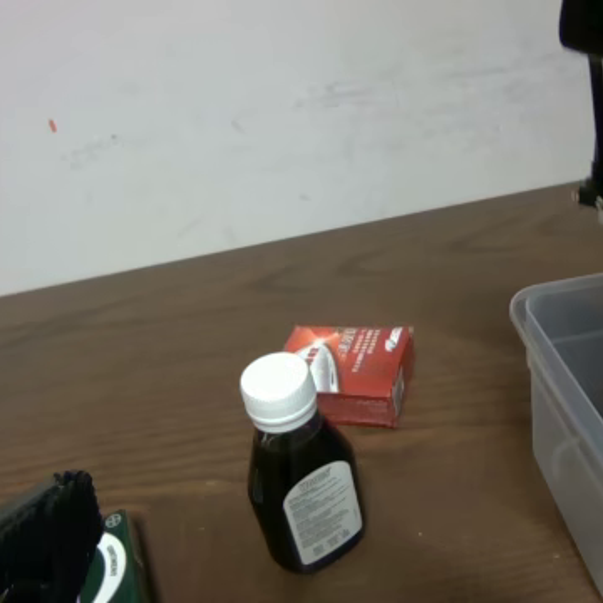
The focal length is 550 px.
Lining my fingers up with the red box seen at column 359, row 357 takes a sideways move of 11 mm to the right.
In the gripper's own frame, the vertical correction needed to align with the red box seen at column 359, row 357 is 114 mm down.
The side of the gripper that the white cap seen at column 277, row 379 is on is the left.
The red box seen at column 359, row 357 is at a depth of 350 mm.
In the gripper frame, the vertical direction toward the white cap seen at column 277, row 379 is down.
